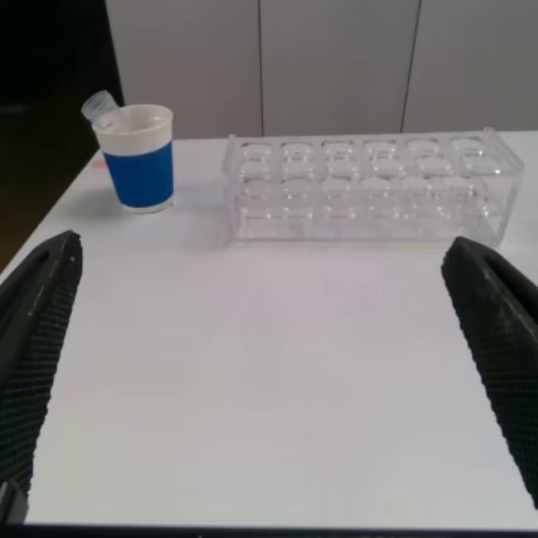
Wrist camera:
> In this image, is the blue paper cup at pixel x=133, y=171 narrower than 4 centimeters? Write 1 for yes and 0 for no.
0
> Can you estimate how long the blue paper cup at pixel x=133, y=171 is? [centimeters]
Probably 10.8 centimeters.
